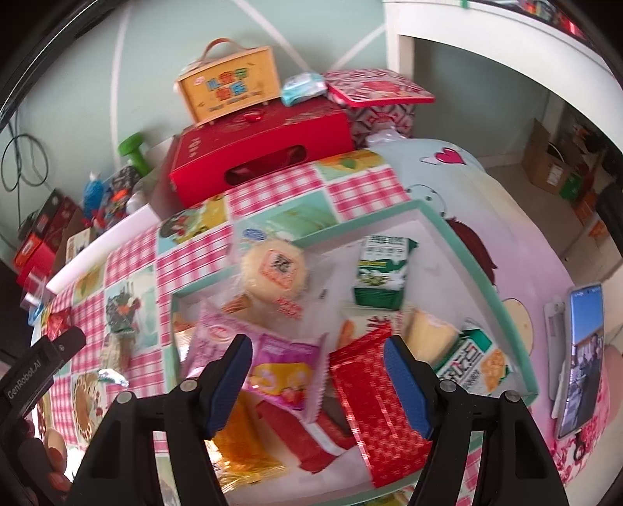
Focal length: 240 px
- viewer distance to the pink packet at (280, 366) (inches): 5.7
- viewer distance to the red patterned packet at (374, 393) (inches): 6.1
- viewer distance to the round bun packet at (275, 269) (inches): 7.5
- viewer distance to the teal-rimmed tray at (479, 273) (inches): 7.3
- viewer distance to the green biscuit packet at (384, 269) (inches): 7.8
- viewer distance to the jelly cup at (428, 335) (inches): 6.3
